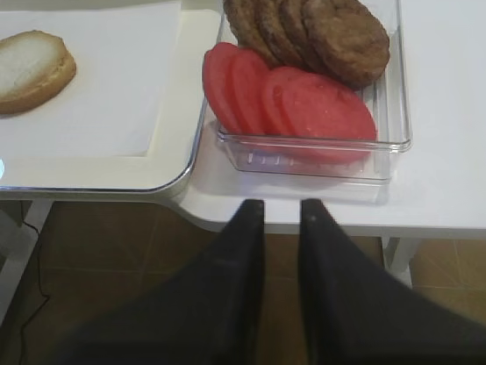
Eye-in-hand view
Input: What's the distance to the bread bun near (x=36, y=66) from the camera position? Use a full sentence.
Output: The distance between the lens and the bread bun near (x=36, y=66) is 386 mm.
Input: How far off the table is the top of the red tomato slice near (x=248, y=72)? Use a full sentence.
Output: The top of the red tomato slice near (x=248, y=72) is 68 mm above the table.
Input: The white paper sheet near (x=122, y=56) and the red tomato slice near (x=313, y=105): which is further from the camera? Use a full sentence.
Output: Between the white paper sheet near (x=122, y=56) and the red tomato slice near (x=313, y=105), the one lying at greater depth is the white paper sheet.
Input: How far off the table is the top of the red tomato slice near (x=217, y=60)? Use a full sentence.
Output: Measured up from the table, the highest point of the red tomato slice near (x=217, y=60) is at 79 mm.
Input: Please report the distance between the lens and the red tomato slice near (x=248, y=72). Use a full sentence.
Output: Looking through the camera, the red tomato slice near (x=248, y=72) is about 315 mm away.
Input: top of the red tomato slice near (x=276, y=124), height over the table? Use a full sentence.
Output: The top of the red tomato slice near (x=276, y=124) is 49 mm above the table.
